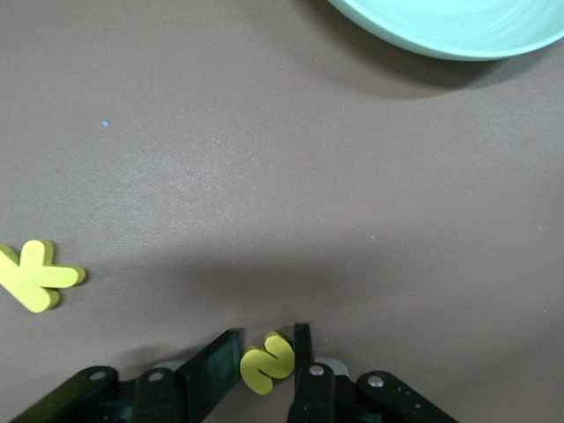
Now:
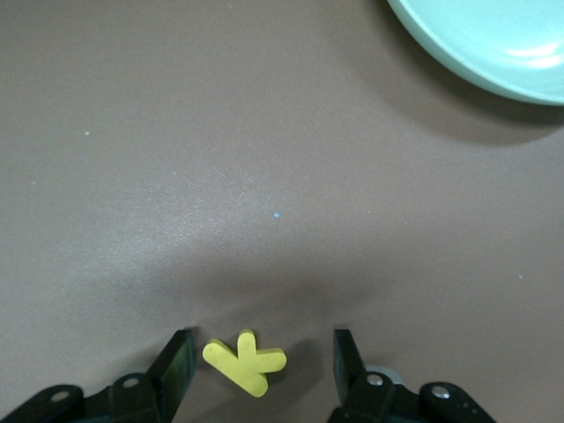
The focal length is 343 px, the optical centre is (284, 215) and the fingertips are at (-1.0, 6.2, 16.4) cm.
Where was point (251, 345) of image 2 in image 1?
[38, 253]
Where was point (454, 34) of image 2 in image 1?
out of view
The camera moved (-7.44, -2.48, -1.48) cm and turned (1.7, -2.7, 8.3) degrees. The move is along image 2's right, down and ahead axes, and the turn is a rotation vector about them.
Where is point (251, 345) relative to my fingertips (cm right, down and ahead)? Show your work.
In image 1: (38, 253)
Lens distortion: small
With the camera's turn undone = (38, 253) rotated by (-1.7, 2.7, -8.3) degrees = (69, 295)
Disparity in x = 69 − 251 = -182 px
Pixels from centre = 69 − 284 = -215 px
Depth = (focal length × move right − pixels from centre × move ahead) ÷ disparity = (343 × (-7.44) − (-215) × (-1.48)) ÷ (-182) = (-2551.92 − 318.2) ÷ (-182) = -2870.12 ÷ (-182) = 15.8 cm
Right of the camera = (x − centre x) × depth ÷ focal length = (251 − 284) × 15.8 ÷ 343 = -1.5 cm
Down from the camera = (y − centre y) × depth ÷ focal length = (345 − 215) × 15.8 ÷ 343 = 6.0 cm
Offset = (right, down, depth) − fingertips = (-1.5, 6.0, 15.8) − (-1.0, 6.2, 16.4) = (-0.5, -0.2, -0.6) cm
If I closed now, would that point be between the fingertips? yes
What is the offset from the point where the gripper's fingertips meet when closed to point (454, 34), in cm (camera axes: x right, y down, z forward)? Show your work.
In image 1: out of view, so can't triangulate
Depth ≈ 18.3 cm
Right of the camera ≈ 9.2 cm
Down from the camera ≈ -9.8 cm
Offset = (right, down, depth) − fingertips = (9.2, -9.8, 18.3) − (-1.0, 6.2, 16.4) = (10.2, -16.0, 1.9) cm
If I closed now, would that point be between the fingertips? no
